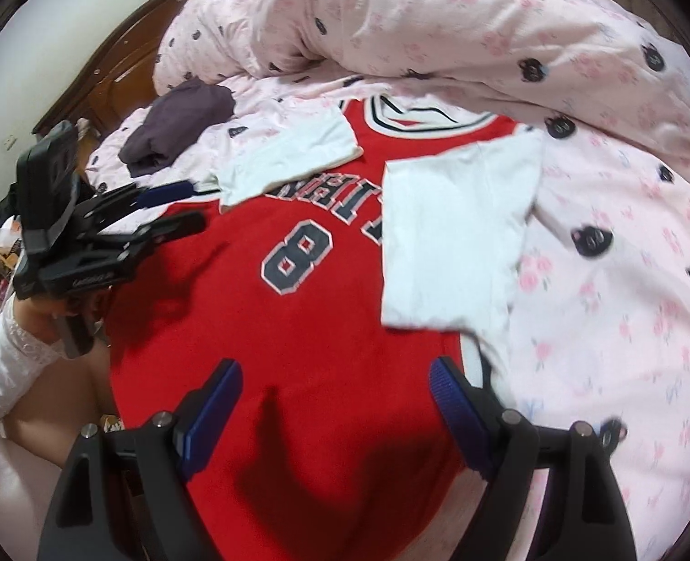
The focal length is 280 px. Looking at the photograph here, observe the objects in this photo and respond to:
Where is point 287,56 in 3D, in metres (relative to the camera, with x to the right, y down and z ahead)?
(-0.097, -0.401, 0.375)

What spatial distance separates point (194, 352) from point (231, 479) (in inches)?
3.36

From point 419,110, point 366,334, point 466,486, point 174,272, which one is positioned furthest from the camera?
point 419,110

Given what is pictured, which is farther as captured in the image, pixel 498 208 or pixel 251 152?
pixel 251 152

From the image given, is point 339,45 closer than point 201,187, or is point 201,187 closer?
point 201,187

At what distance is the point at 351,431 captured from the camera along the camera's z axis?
0.12 m

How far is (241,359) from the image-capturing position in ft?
0.50

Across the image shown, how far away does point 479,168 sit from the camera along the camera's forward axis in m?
0.17

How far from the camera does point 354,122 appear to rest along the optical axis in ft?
0.84

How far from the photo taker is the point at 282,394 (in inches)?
5.41

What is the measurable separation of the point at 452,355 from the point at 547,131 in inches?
9.25

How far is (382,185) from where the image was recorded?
0.19 meters

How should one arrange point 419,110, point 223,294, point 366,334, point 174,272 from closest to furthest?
point 366,334 < point 223,294 < point 174,272 < point 419,110

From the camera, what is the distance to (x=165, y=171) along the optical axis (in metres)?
0.34

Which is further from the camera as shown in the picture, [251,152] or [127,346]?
[251,152]

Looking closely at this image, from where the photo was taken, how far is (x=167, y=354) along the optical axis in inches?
6.59

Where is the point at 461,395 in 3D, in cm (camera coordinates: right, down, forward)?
(3.9, 3.8, 8.1)

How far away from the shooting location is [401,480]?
10.4cm

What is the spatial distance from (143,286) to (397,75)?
36.1 centimetres

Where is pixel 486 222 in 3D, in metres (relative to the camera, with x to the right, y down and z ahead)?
(0.086, -0.035, 0.152)

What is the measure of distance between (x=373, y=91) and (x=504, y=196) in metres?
0.23

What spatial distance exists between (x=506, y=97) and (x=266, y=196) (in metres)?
0.26

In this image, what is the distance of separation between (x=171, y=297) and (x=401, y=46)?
0.33 m
